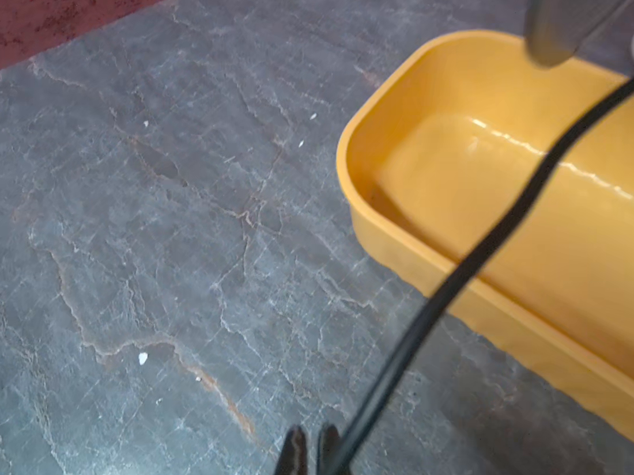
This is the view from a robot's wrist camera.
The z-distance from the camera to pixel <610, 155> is 25.5 centimetres.
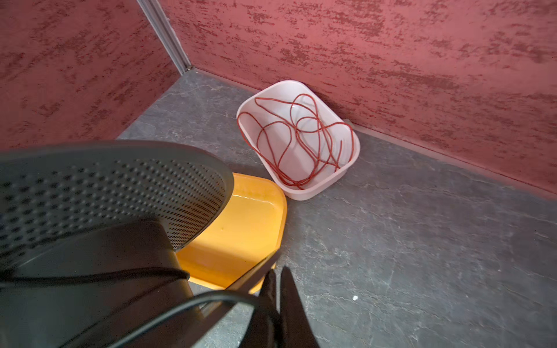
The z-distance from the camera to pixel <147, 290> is 9.7 centimetres.
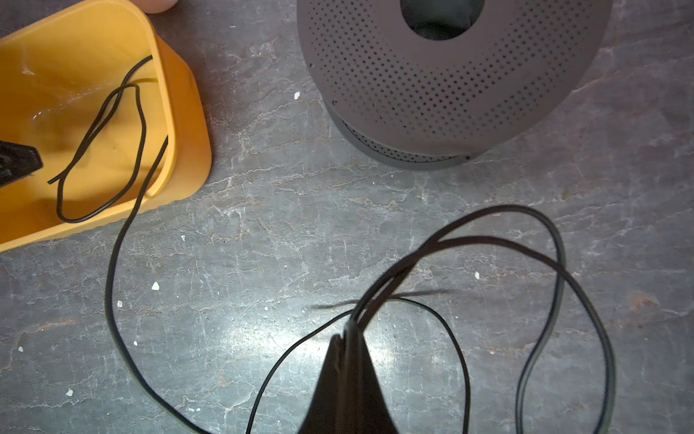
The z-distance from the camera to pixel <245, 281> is 24.8 centimetres.
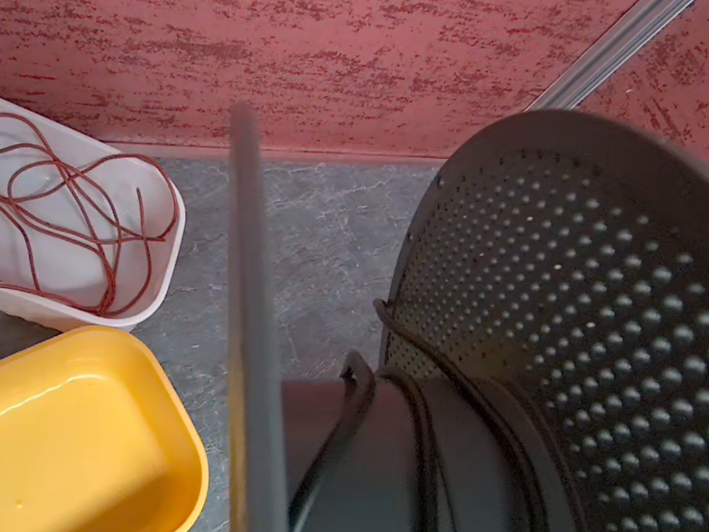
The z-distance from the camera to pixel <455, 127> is 85.0 centimetres.
